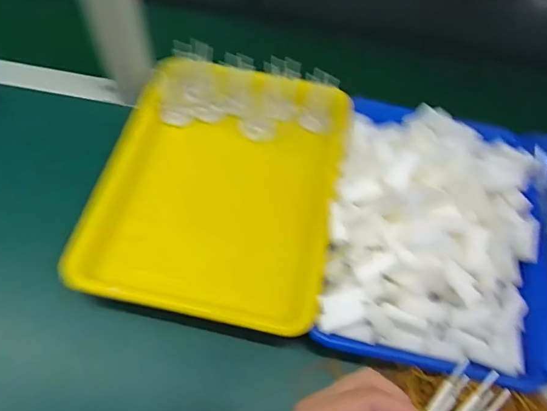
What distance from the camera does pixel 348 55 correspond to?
145.3 centimetres

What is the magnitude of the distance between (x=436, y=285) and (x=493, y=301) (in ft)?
0.207

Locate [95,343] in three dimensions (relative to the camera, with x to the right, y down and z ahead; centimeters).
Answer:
(-26.6, 20.6, 63.9)

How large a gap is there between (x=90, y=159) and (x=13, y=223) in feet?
0.441

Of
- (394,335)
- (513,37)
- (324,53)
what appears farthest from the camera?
(324,53)

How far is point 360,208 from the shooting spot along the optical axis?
45.8 centimetres

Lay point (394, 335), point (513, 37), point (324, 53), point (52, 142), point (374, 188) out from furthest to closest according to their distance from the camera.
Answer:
1. point (324, 53)
2. point (513, 37)
3. point (52, 142)
4. point (374, 188)
5. point (394, 335)

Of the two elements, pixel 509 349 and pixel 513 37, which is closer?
pixel 509 349

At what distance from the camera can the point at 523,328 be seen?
451 millimetres

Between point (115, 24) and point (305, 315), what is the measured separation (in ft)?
1.287

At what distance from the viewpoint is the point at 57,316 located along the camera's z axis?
619 millimetres

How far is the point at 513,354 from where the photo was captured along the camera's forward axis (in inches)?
16.78

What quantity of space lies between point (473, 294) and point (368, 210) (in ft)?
0.451

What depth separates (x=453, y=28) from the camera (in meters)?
1.411

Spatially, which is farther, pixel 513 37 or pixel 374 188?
pixel 513 37

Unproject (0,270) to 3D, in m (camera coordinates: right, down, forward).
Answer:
(-0.366, 0.088, 0.581)

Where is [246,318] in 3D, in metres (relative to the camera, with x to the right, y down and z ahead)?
(-0.026, 0.111, 0.421)

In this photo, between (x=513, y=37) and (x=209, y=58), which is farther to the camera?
(x=513, y=37)

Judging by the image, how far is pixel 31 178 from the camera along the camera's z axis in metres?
0.605

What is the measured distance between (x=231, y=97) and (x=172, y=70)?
0.256ft

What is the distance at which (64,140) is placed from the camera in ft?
2.035

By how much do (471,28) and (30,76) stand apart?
129.4 cm

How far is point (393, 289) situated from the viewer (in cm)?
43.5
